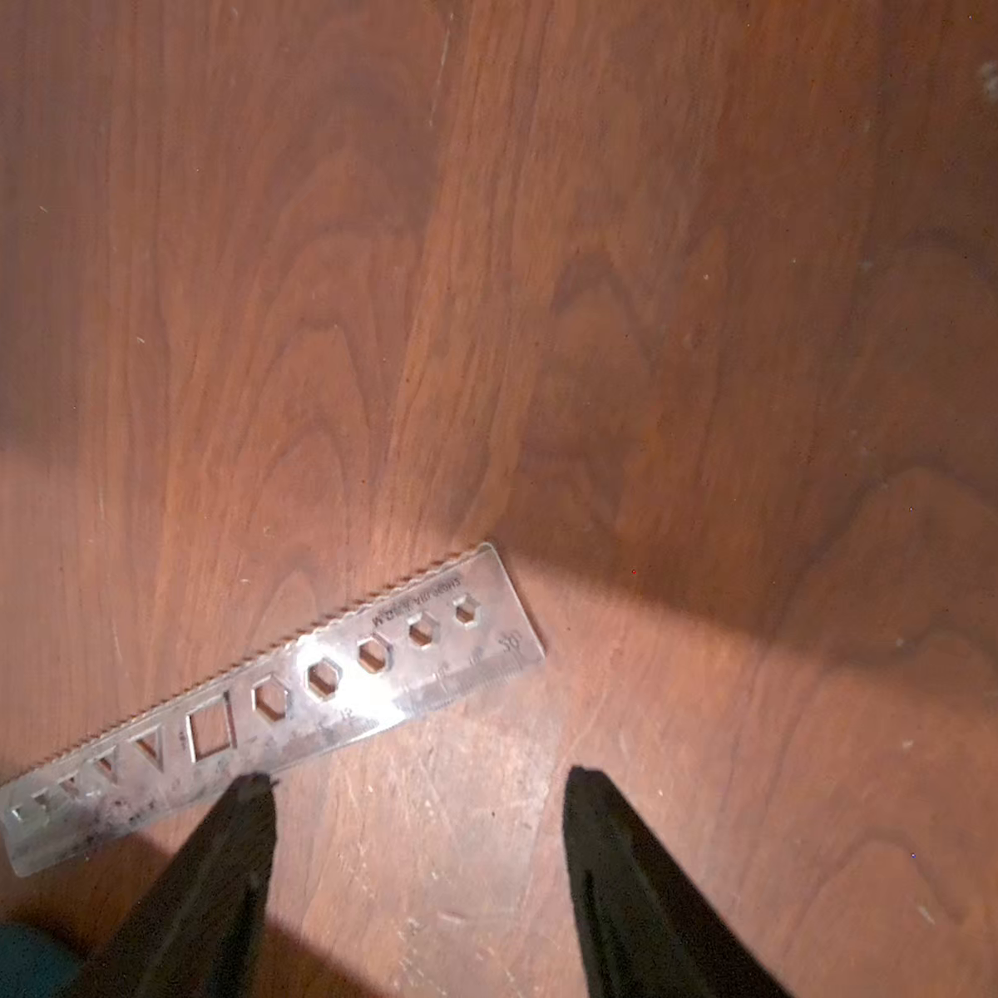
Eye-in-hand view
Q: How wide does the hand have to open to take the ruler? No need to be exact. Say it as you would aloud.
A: thirty-one millimetres
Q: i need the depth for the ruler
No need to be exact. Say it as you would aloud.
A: one hundred forty-five millimetres
